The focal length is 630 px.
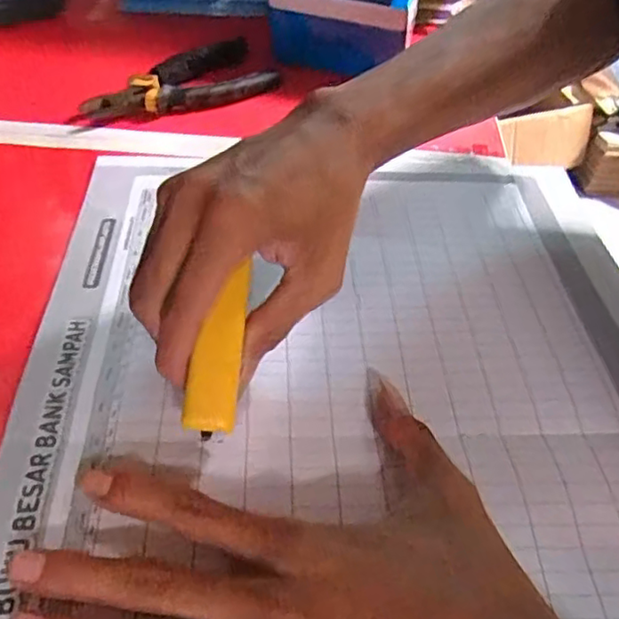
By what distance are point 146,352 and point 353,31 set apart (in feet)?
1.091

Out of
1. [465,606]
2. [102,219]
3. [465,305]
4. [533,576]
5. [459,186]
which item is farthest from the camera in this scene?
[459,186]

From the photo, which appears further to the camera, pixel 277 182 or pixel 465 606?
pixel 277 182

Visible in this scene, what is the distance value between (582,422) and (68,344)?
0.822 feet

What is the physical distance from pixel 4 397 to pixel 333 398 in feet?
0.499

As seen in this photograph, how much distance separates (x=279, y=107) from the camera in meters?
0.501

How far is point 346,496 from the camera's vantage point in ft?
0.858

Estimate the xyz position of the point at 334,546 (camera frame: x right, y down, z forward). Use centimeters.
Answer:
(0.9, 8.2, 22.1)

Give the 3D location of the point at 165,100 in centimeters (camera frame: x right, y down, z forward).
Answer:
(-10.8, -15.7, 47.2)

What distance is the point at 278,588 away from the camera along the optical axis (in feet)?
0.704

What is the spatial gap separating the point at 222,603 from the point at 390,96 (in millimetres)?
233

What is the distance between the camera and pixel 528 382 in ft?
1.023

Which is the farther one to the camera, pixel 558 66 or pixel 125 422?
pixel 558 66

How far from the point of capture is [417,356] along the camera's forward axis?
32.3cm

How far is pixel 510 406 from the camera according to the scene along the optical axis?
301 mm

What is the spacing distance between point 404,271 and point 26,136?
0.948 feet

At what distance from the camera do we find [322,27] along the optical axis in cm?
51.1

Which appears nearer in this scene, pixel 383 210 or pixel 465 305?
pixel 465 305

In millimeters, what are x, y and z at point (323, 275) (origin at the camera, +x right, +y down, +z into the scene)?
(6, -16, 286)

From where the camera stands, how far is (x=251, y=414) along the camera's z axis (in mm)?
291

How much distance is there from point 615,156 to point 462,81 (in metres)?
1.309

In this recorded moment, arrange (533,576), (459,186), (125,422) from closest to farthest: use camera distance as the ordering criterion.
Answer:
(533,576) < (125,422) < (459,186)

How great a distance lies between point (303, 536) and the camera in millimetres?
226
